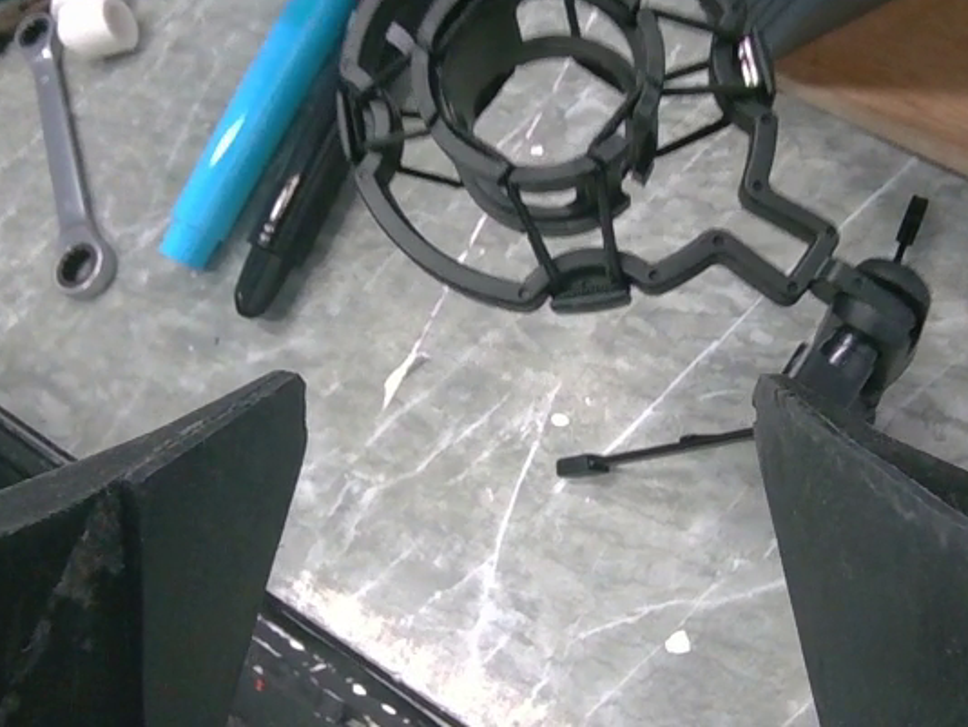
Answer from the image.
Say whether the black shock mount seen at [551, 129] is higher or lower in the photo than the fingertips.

Higher.

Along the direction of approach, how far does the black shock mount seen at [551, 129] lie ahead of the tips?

About 9.9 in.

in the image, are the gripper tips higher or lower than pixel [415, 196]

Lower.

